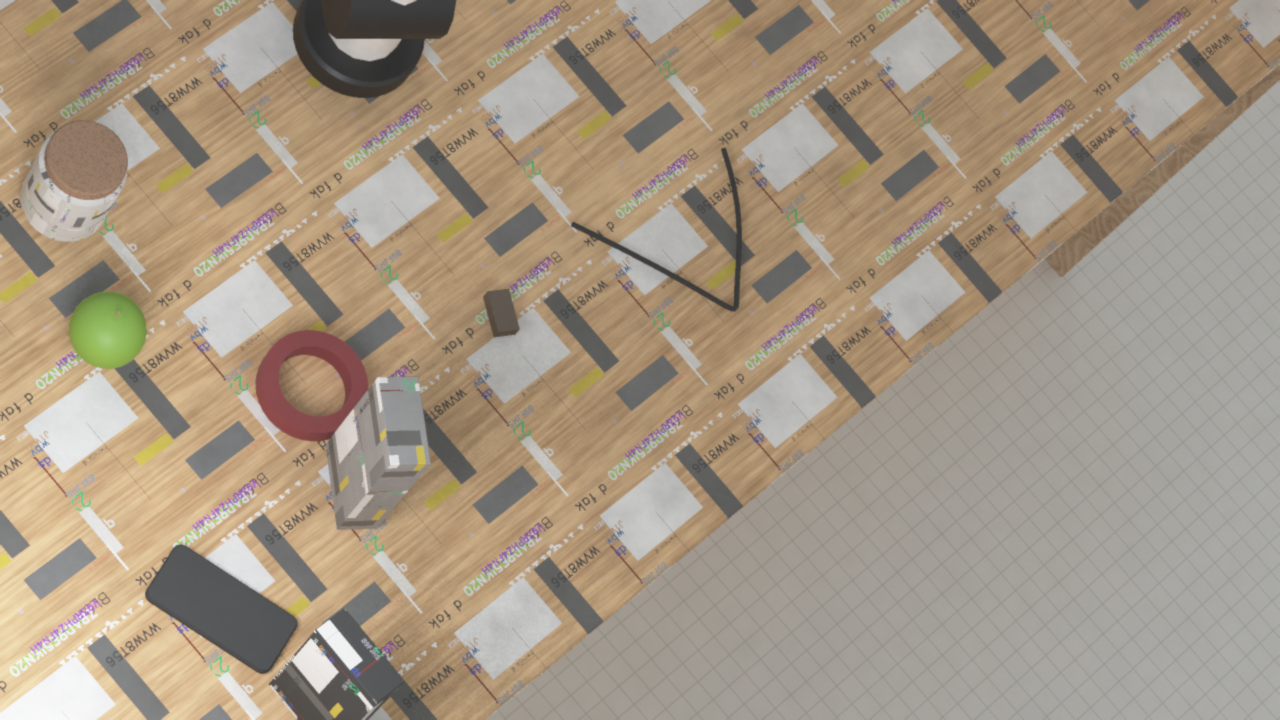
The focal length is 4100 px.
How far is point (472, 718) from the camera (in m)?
4.059
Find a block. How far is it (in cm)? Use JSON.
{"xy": [501, 313], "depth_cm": 422.3}
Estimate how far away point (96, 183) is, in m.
4.012
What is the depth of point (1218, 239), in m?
5.528
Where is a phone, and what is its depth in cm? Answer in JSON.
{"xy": [221, 609], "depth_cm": 400.2}
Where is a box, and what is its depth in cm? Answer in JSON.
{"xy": [336, 674], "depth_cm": 387.3}
